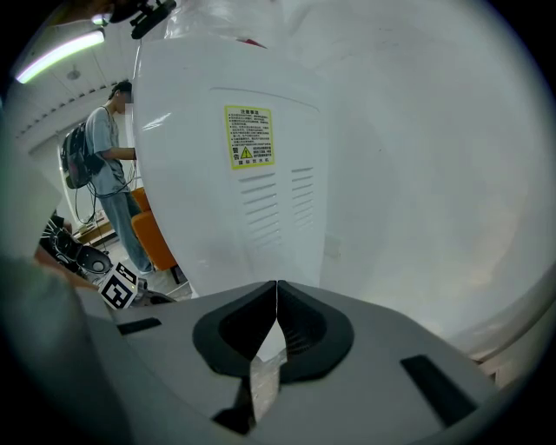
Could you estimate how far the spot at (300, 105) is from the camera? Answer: The depth is 5.9 inches.
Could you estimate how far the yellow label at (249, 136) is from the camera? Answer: The depth is 4.9 inches.
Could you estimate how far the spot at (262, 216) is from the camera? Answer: The depth is 6.8 inches.
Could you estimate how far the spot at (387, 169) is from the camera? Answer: The depth is 9.6 inches.
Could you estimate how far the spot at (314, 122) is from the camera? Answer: The depth is 6.9 inches.
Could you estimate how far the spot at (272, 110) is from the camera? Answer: The depth is 5.1 inches.
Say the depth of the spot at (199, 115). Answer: Approximately 3.5 inches.
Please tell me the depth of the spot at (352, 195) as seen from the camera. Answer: 12.9 inches.
